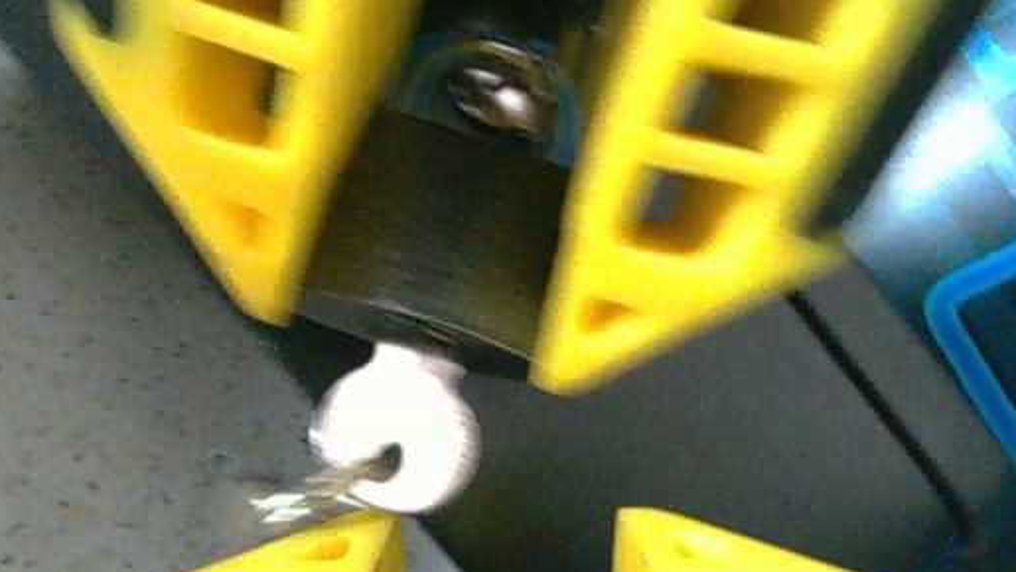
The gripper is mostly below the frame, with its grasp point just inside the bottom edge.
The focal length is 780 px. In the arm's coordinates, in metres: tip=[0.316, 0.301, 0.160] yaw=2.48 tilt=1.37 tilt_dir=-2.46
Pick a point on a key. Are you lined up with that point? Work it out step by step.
Key: at (393, 440)
Going straight down, the gripper lands: below the image
Error right in the image ≈ -0.019 m
Error up in the image ≈ 0.007 m
Image right, in the arm's axes = (cos(yaw), sin(yaw)) = (cos(2.48), sin(2.48)) = (-0.789, 0.614)
Image up, in the arm's axes = (-sin(yaw), cos(yaw)) = (-0.614, -0.789)
Move = error right * image right + error up * image up = -0.019 * (-0.789, 0.614) + 0.007 * (-0.614, -0.789) = (0.011, -0.017) m
Goal = tip + move = (0.316, 0.301) + (0.011, -0.017) = (0.327, 0.284) m
Length of the move = sqrt(0.011^2 + (-0.017)^2) = 0.02025 m
Lined up (within 0.02 m)? 0.02025 >= 0.02, so no
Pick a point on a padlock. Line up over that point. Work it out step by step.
Padlock: at (446, 239)
Going straight down, the gripper lands: below the image
Error right in the image ≈ -0.027 m
Error up in the image ≈ 0.021 m
Image right, in the arm's axes = (cos(yaw), sin(yaw)) = (cos(2.48), sin(2.48)) = (-0.789, 0.614)
Image up, in the arm's axes = (-sin(yaw), cos(yaw)) = (-0.614, -0.789)
Move = error right * image right + error up * image up = -0.027 * (-0.789, 0.614) + 0.021 * (-0.614, -0.789) = (0.008, -0.033) m
Goal = tip + move = (0.316, 0.301) + (0.008, -0.033) = (0.324, 0.268) m
Length of the move = sqrt(0.008^2 + (-0.033)^2) = 0.034 m
Already lined up (within 0.02 m)? 0.034 >= 0.02, so no
